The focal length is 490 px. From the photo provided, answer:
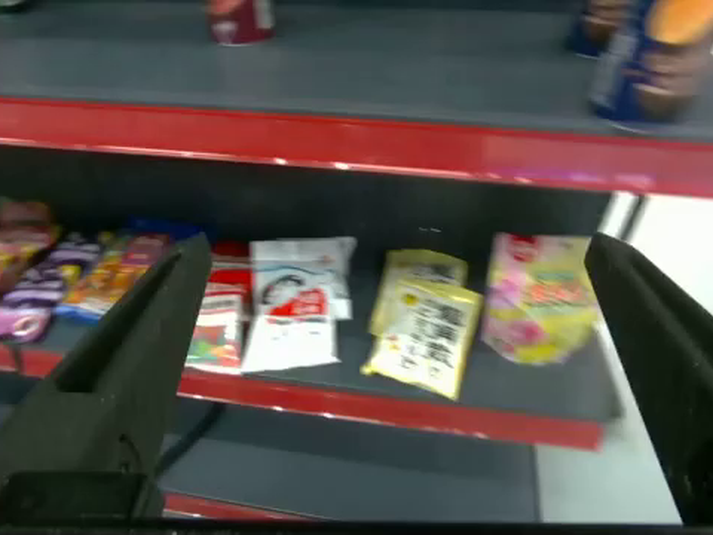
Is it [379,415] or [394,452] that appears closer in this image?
[379,415]

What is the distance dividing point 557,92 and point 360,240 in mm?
516

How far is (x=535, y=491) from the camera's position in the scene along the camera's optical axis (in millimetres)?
990

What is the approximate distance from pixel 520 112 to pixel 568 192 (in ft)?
1.408

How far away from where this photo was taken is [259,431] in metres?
1.082

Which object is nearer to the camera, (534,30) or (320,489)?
(534,30)

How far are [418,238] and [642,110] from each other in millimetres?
529

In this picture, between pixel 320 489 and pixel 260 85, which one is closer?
pixel 260 85

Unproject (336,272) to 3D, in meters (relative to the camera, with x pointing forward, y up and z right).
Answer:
(0.793, -0.010, -0.030)

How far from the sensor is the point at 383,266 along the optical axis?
33.60 inches

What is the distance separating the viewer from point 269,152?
412mm

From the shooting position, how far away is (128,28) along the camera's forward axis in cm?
59.8

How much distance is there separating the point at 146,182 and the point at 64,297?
240 millimetres

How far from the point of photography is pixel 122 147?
0.434 m

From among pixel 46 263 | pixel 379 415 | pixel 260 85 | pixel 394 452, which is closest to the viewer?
pixel 260 85

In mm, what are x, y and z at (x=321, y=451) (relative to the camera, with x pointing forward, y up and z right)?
(1050, -397, -73)

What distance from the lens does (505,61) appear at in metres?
0.473

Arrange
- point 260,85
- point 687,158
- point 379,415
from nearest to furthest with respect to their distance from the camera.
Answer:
point 687,158
point 260,85
point 379,415

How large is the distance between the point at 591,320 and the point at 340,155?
452 millimetres

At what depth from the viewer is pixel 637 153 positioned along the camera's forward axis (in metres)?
0.367

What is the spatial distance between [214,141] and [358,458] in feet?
2.673

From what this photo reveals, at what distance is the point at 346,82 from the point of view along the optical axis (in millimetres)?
438

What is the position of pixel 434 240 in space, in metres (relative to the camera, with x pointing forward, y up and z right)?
(0.868, 0.047, 0.141)
